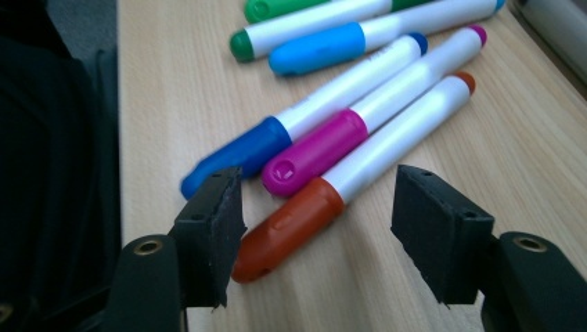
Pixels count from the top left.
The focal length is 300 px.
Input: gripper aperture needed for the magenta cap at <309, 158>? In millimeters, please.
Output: 16 mm, roughly.
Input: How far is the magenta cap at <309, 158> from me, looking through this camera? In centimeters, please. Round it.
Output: That's 12 cm.
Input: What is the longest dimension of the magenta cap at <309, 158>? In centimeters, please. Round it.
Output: My estimate is 5 cm.
